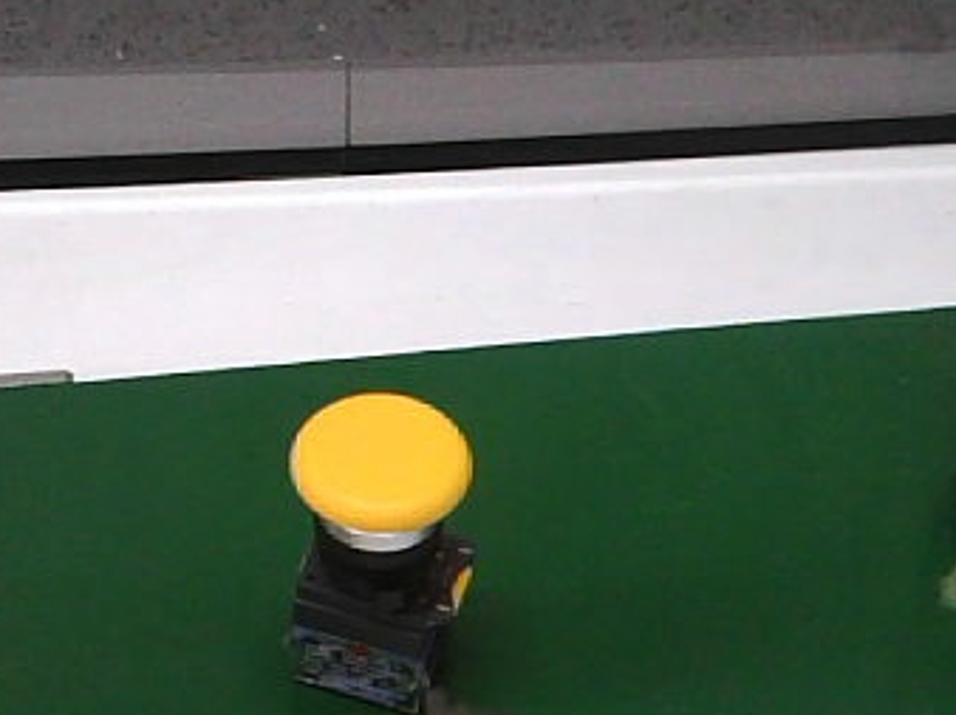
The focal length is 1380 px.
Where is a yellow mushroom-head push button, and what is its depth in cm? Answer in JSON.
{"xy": [377, 462], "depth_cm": 28.4}
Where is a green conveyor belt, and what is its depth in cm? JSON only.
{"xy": [26, 609], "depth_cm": 35.2}
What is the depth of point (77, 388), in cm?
40.5
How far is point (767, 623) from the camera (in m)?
0.357
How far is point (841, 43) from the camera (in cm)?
56.9
